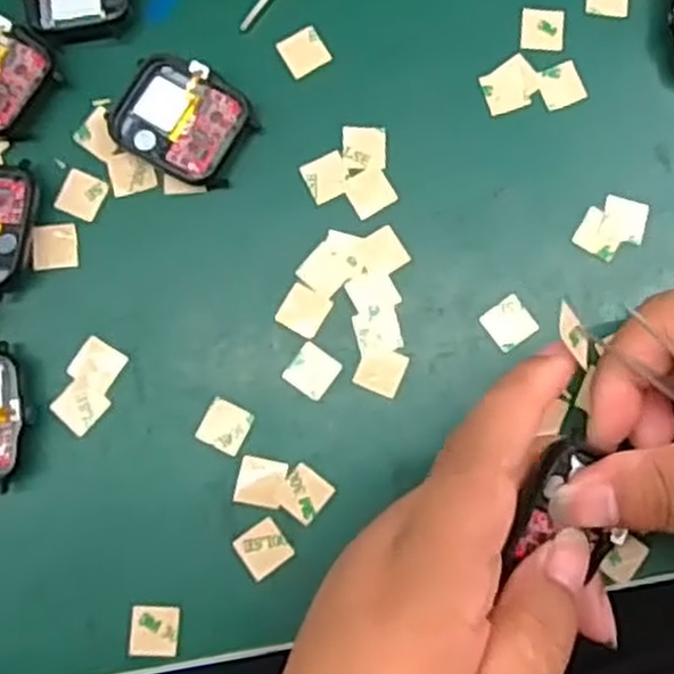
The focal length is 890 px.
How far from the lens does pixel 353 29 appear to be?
32.0cm

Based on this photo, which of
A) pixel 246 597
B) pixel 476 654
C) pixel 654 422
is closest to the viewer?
pixel 476 654

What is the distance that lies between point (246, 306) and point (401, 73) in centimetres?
10.2

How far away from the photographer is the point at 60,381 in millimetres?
318

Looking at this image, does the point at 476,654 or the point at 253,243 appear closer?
the point at 476,654

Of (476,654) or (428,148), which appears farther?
(428,148)

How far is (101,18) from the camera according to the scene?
321mm

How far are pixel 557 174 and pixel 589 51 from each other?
0.05 m

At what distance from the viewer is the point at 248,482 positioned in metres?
0.31

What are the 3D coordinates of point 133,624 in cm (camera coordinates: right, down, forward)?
(-6.5, 9.3, 30.7)

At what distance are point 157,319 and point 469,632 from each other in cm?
15.5

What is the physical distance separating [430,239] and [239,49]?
0.323ft

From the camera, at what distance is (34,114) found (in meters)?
0.32

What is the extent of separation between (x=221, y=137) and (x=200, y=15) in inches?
1.92

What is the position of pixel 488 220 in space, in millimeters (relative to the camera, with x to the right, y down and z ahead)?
(55, -42, 310)

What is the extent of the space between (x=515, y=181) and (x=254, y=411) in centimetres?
12.2

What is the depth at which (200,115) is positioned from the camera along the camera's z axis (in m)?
0.31

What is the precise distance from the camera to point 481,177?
0.31 metres

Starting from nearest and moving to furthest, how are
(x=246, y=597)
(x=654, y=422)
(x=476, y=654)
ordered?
1. (x=476, y=654)
2. (x=654, y=422)
3. (x=246, y=597)

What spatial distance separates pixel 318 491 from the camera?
1.009 feet

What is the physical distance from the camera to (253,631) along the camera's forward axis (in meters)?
0.31

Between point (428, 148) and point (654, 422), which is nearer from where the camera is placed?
point (654, 422)

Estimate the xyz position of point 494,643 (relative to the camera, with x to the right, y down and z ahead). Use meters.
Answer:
(0.042, 0.079, 0.235)
